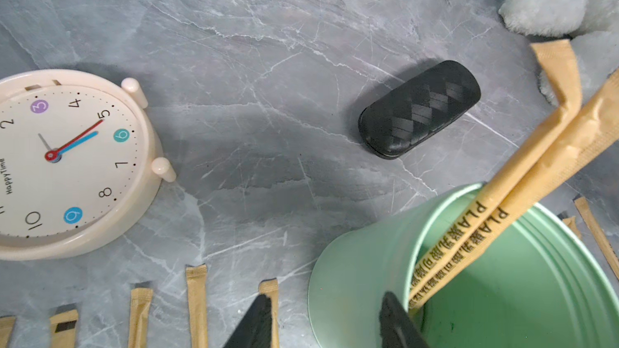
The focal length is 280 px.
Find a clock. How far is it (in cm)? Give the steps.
Location: (58, 168)
Opposite edges: (61, 69), (61, 257)
Size in the image = 257 − 69 = 188 px
Actual size ≈ 12.6 cm
Distance = focal length × actual size / size in the image = 280 × 12.6 / 188 = 18.8 cm
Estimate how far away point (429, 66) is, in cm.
35.6
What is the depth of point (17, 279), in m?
0.186
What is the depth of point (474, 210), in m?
0.119
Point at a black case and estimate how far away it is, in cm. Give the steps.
Location: (438, 95)
Opposite edges: (403, 84), (434, 133)
Size in the image = √((434 − 403)² + (133 − 84)²) = 58 px
Actual size ≈ 5.7 cm
Distance = focal length × actual size / size in the image = 280 × 5.7 / 58 = 27.5 cm
